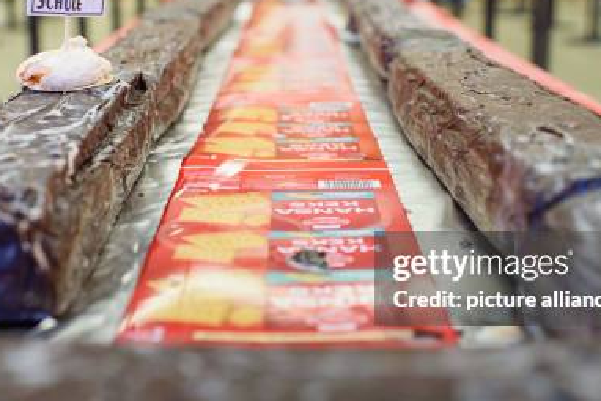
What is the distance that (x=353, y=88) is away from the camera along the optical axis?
2.13 metres

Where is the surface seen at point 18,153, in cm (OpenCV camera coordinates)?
(-32, -5, 104)

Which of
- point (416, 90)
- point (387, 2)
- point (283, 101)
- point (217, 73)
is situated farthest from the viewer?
point (387, 2)

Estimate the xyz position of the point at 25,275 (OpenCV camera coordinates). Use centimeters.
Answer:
(-27, 7, 90)

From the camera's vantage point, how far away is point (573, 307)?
90 cm

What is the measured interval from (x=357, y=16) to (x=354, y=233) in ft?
5.65

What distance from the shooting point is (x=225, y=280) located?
3.33 feet

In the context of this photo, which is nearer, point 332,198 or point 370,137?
point 332,198

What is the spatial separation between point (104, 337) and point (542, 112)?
25.6 inches

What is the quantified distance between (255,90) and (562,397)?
156 cm

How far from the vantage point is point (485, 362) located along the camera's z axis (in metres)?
0.63

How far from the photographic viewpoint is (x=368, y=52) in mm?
2386

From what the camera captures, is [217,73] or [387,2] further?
[387,2]

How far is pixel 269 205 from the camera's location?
1251mm

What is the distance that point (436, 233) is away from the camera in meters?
1.21

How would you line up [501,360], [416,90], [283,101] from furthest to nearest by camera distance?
[283,101] → [416,90] → [501,360]

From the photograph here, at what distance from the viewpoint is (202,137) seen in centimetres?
166

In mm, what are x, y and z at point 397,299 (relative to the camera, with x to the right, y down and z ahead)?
(103, 106, 976)

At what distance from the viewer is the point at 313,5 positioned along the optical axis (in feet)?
13.0

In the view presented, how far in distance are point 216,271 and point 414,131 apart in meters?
0.67

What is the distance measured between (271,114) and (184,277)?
32.5 inches

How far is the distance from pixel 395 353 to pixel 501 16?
1103cm

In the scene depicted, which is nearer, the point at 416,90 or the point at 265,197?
the point at 265,197
